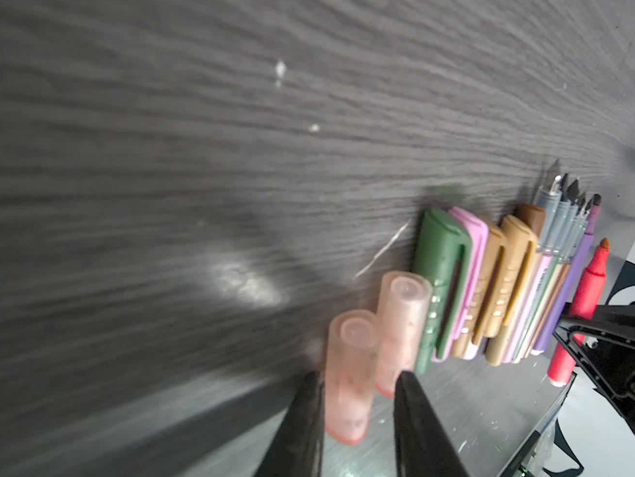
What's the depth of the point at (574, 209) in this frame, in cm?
16.9
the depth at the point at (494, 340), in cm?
18.4
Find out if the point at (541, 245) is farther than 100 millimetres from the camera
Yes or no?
yes
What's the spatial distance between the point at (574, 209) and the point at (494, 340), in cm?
8.4
